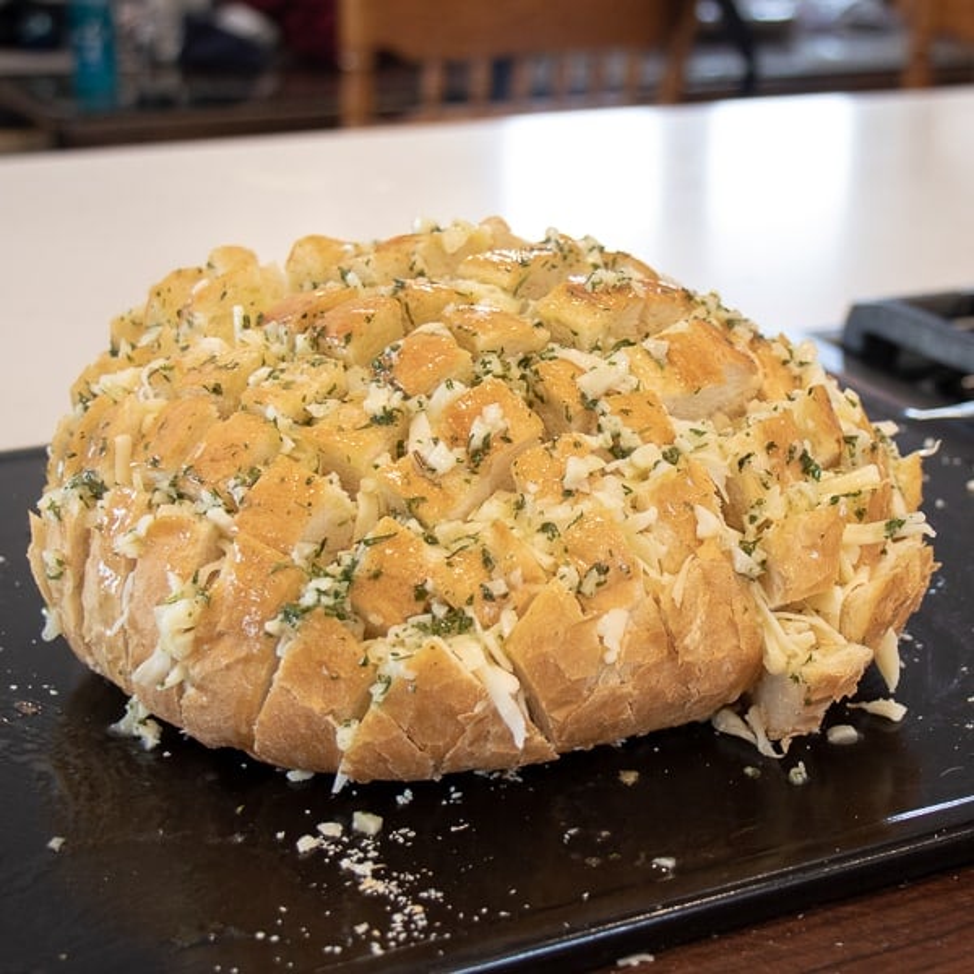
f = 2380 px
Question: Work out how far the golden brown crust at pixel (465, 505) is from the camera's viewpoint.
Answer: 629mm

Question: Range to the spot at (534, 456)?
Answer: 634mm

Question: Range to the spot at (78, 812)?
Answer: 617mm

